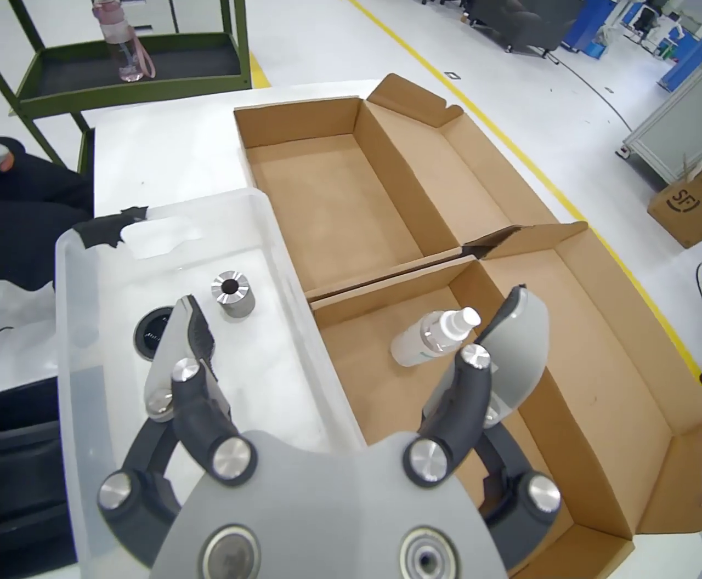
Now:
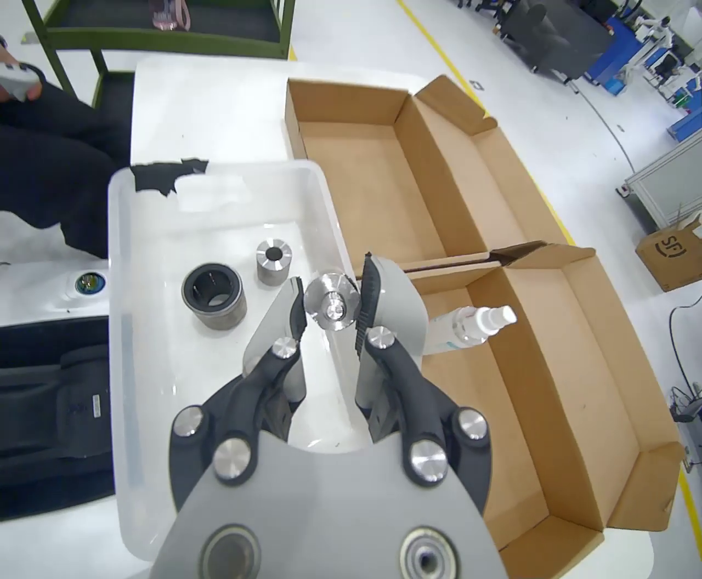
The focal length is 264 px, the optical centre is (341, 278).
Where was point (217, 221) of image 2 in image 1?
[178, 261]
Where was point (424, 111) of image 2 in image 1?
[378, 113]
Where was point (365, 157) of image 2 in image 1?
[326, 170]
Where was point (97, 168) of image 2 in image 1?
hidden
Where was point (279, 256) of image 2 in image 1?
[236, 288]
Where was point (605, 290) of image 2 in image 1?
[606, 264]
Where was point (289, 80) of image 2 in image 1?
[235, 109]
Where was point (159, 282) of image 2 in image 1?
[127, 331]
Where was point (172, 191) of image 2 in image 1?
[120, 241]
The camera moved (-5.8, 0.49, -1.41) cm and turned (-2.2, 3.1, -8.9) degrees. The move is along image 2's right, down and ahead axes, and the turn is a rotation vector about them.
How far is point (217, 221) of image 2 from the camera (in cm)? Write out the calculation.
Same point in image 1: (178, 261)
Lens distortion: small
Corrected for the turn = (178, 261) rotated by (2.2, -3.1, 8.9) degrees = (162, 223)
Parallax in x = 162 − 217 = -55 px
Pixels from centre = 162 − 341 = -179 px
Depth = (focal length × move right − pixels from centre × move ahead) / parallax = (264 × (-5.8) − (-179) × (-1.41)) / (-55) = (-1531.2 − 252.39) / (-55) = -1783.59 / (-55) = 32.4 cm
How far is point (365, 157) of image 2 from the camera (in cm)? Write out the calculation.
Same point in image 1: (326, 170)
Lens distortion: small
Corrected for the turn = (326, 170) rotated by (2.2, -3.1, 8.9) degrees = (329, 156)
Parallax in x = 329 − 365 = -36 px
Pixels from centre = 329 − 341 = -12 px
Depth = (focal length × move right − pixels from centre × move ahead) / parallax = (264 × (-5.8) − (-12) × (-1.41)) / (-36) = (-1531.2 − 16.92) / (-36) = -1548.12 / (-36) = 43.0 cm
